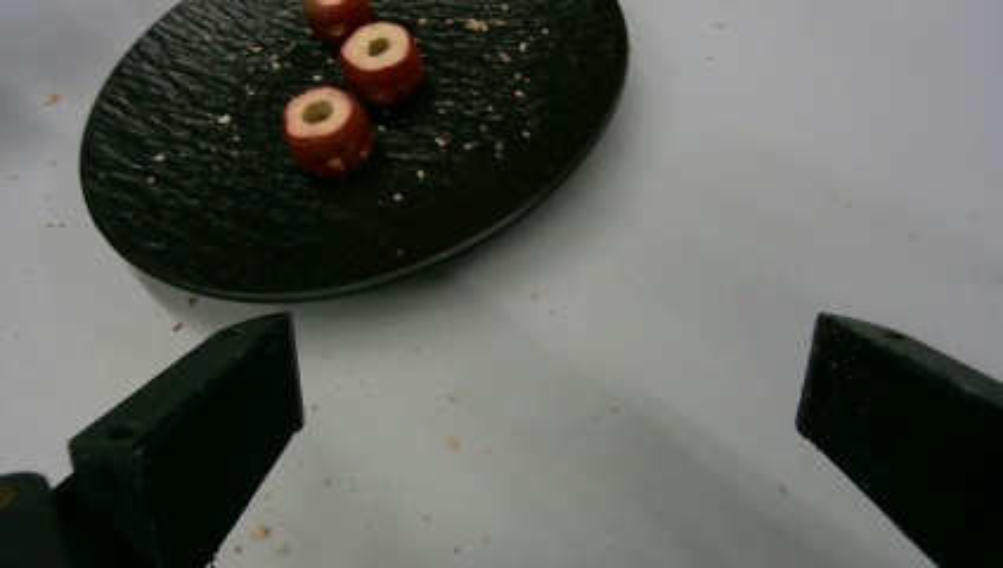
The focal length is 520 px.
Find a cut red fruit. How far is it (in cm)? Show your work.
Position in the image: (382, 55)
Edge pixels: (346, 82), (416, 47)
Span in pixels = √((416 − 346)² + (82 − 47)²) = 78 px
Actual span ≈ 2.9 cm
Depth = focal length × actual span / span in pixels = 520 × 2.9 / 78 = 19.3 cm
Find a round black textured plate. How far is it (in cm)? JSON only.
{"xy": [237, 230], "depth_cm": 17.0}
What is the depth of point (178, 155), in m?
0.195
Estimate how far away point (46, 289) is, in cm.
18.7
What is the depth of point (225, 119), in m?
0.207
